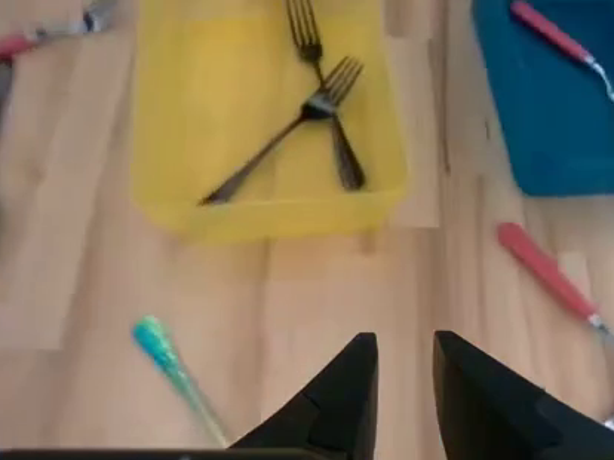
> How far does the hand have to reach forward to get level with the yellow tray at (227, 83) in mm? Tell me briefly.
Looks like 355 mm.
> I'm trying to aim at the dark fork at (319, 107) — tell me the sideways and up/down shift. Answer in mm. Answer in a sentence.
Move 50 mm left and 39 mm up to align with the dark fork at (319, 107).
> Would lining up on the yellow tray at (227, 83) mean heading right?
nope
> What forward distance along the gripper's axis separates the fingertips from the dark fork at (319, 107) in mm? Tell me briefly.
Estimated 339 mm.
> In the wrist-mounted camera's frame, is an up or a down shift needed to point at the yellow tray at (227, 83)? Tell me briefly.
It's up.
